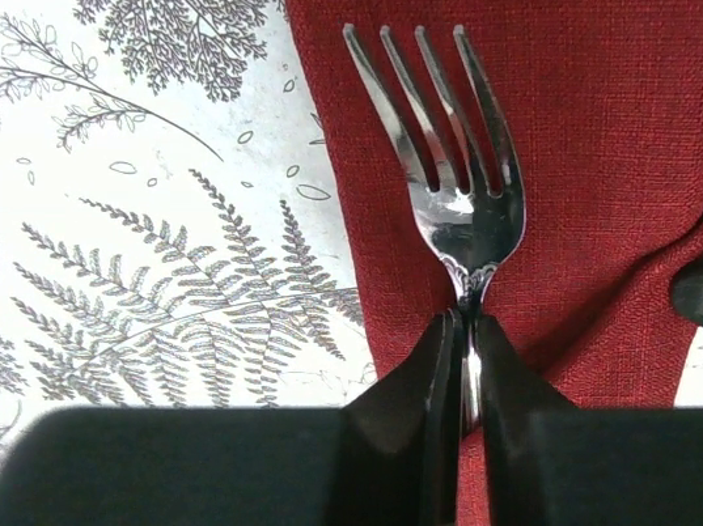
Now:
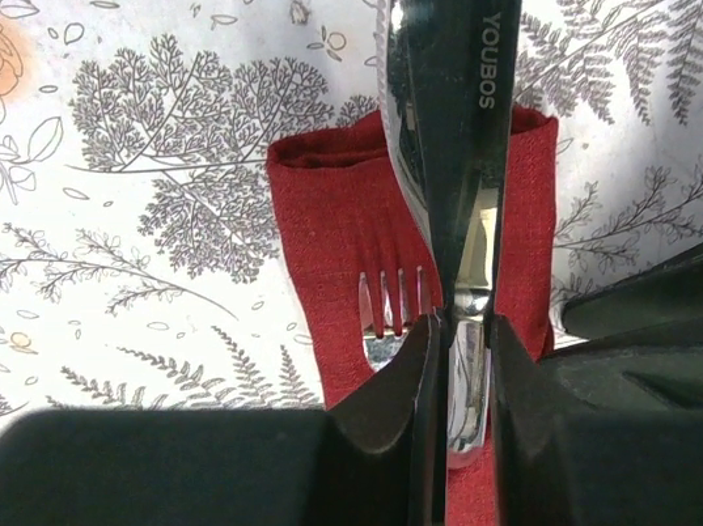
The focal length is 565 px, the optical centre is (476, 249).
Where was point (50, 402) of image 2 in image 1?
[20, 272]
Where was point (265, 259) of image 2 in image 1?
[248, 61]
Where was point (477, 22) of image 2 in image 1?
moved
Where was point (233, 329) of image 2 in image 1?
[217, 173]
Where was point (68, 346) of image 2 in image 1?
[23, 193]
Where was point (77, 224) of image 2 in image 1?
out of view
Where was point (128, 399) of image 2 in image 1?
[105, 271]
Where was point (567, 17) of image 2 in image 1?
out of view
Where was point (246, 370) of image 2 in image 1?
[240, 237]
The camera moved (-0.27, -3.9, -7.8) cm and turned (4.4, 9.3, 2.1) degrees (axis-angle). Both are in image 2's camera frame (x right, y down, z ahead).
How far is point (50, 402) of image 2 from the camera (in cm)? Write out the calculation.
Match in image 1: (20, 272)
Lens distortion: too large to triangulate
Estimated depth ≈ 24.4 cm
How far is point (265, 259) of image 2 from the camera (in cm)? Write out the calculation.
Match in image 1: (248, 61)
Lens distortion: small
With the camera's turn undone = (248, 61) rotated by (-4.4, -9.3, -2.1) degrees = (133, 105)
Shift in y = 105 - 259 = -154 px
Pixels from centre = 105 - 249 = -144 px
Depth = (focal length · move down - pixels from centre · move ahead) / shift = (565 · (-3.9) - (-144) · (-7.8)) / (-154) = (-2203.5 - 1123.2) / (-154) = -3326.7 / (-154) = 21.6 cm
